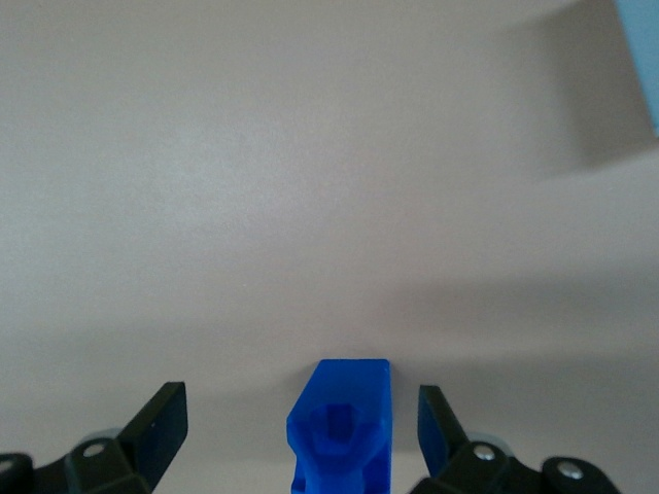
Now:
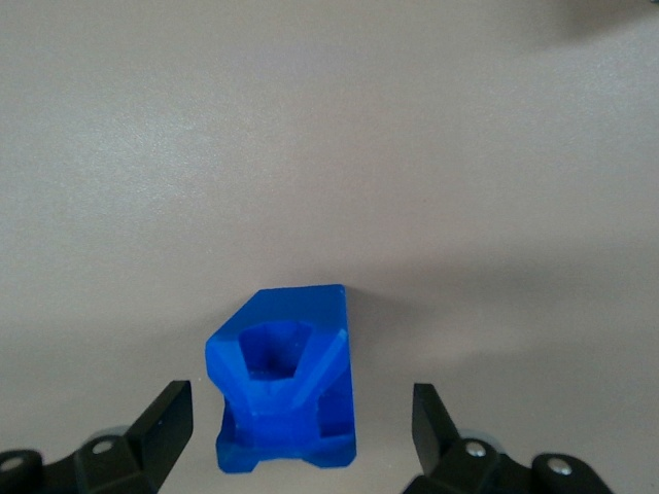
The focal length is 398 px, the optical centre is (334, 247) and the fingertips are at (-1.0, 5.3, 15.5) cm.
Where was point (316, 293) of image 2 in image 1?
[366, 372]
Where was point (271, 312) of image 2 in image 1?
[331, 392]
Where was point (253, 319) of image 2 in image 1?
[318, 399]
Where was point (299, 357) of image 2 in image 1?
[351, 434]
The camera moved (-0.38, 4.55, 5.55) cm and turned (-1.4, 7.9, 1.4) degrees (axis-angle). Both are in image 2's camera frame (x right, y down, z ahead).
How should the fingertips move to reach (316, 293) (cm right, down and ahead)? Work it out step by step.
Same point in image 1: (366, 372)
Lens distortion: small
With the camera's turn undone = (366, 372) rotated by (1.4, -7.9, -1.4) degrees = (314, 361)
Parallax in y = 361 − 293 = 68 px
Pixels from centre = 361 − 247 = 114 px
Depth = (focal length × move down − pixels from centre × move ahead) ÷ parallax = (398 × 4.55 − 114 × 5.55) ÷ 68 = (1810.9 − 632.7) ÷ 68 = 1178.2 ÷ 68 = 17.3 cm
Right of the camera = (x − centre x) × depth ÷ focal length = (316 − 334) × 17.3 ÷ 398 = -0.8 cm
Down from the camera = (y − centre y) × depth ÷ focal length = (293 − 247) × 17.3 ÷ 398 = 2.0 cm
Offset = (right, down, depth) − fingertips = (-0.8, 2.0, 17.3) − (-1.0, 5.3, 15.5) = (0.2, -3.3, 1.8) cm
Between the fingers? no
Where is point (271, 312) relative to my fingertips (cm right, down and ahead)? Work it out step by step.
Same point in image 1: (331, 392)
Lens distortion: small
With the camera's turn undone = (331, 392) rotated by (1.4, -7.9, -1.4) degrees = (279, 383)
Parallax in y = 383 − 312 = 71 px
Pixels from centre = 383 − 247 = 136 px
Depth = (focal length × move down − pixels from centre × move ahead) ÷ parallax = (398 × 4.55 − 136 × 5.55) ÷ 71 = (1810.9 − 754.8) ÷ 71 = 1056.1 ÷ 71 = 14.9 cm
Right of the camera = (x − centre x) × depth ÷ focal length = (271 − 334) × 14.9 ÷ 398 = -2.4 cm
Down from the camera = (y − centre y) × depth ÷ focal length = (312 − 247) × 14.9 ÷ 398 = 2.4 cm
Offset = (right, down, depth) − fingertips = (-2.4, 2.4, 14.9) − (-1.0, 5.3, 15.5) = (-1.4, -2.9, -0.6) cm
Between the fingers? no
